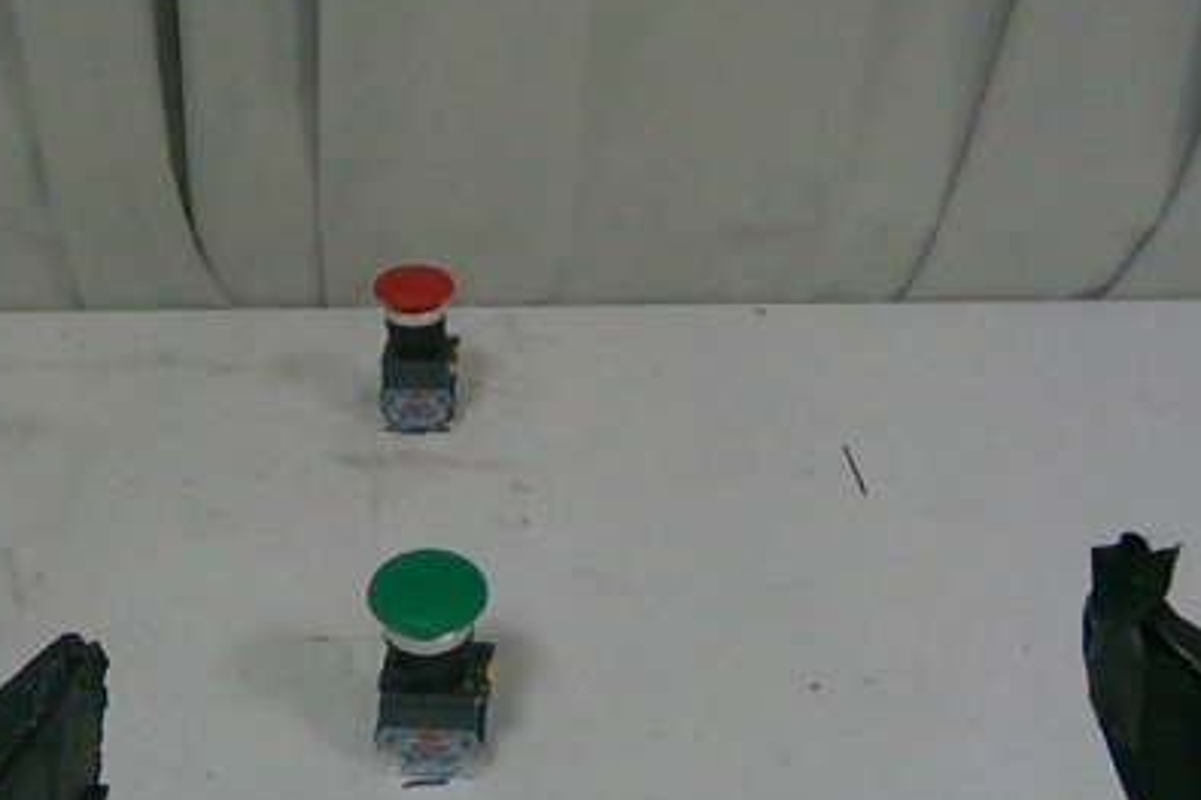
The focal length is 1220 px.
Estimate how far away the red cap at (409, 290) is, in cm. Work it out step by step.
Actual size ≈ 3.7 cm
Edges: (375, 290), (454, 290)
Size in pixels = 454 - 375 = 79 px
Depth = focal length · actual size / size in pixels = 1220 · 3.7 / 79 = 57.1 cm
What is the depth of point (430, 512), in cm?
54.0
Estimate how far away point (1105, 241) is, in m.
0.672
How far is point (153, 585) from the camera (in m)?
0.501
